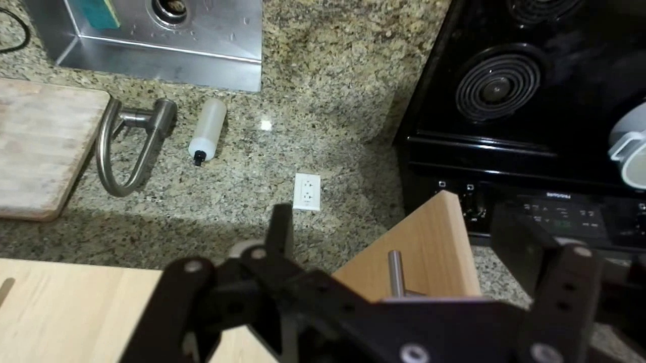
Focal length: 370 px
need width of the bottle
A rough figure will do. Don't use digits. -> Six centimetres.
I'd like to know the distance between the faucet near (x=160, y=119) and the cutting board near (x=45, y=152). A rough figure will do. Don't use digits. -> Twenty-seven centimetres.
